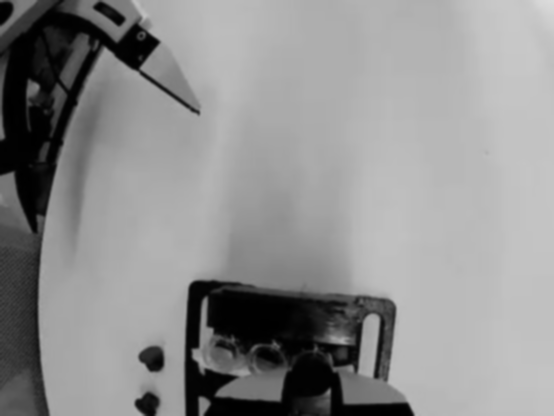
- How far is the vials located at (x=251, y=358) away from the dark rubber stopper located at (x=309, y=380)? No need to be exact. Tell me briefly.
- Straight line: 0.04 m.
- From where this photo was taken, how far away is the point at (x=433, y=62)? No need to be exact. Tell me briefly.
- It's about 0.21 m away.
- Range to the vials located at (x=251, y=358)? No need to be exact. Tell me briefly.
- Depth: 0.13 m.
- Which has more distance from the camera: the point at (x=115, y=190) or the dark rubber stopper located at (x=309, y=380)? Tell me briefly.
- I think the point at (x=115, y=190).
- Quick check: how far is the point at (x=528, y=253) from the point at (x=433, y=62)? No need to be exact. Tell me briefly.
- Estimated: 0.18 m.
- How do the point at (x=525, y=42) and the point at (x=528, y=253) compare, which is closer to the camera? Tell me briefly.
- The point at (x=528, y=253) is the nearer one.
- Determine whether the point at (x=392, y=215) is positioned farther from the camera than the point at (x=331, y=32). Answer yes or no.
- No.
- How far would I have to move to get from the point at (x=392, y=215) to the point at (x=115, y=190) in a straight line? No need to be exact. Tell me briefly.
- It comes to 0.22 m.
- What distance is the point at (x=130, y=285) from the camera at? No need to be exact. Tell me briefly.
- About 0.20 m from the camera.
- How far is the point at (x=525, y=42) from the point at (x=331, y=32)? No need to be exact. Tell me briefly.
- approx 0.23 m
